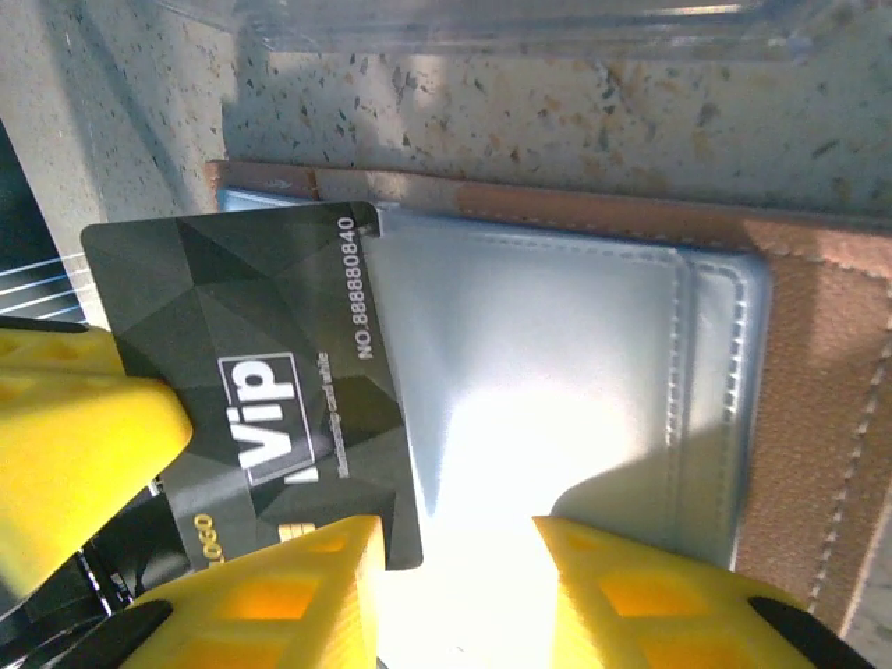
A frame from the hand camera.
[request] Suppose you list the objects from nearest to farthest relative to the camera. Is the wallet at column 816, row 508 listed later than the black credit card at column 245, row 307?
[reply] No
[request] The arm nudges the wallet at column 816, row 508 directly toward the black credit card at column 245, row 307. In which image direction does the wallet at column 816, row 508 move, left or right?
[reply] Left
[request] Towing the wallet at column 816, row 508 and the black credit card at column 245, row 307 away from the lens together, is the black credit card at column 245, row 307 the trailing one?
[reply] No
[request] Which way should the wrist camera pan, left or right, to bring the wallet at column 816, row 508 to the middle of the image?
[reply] Right
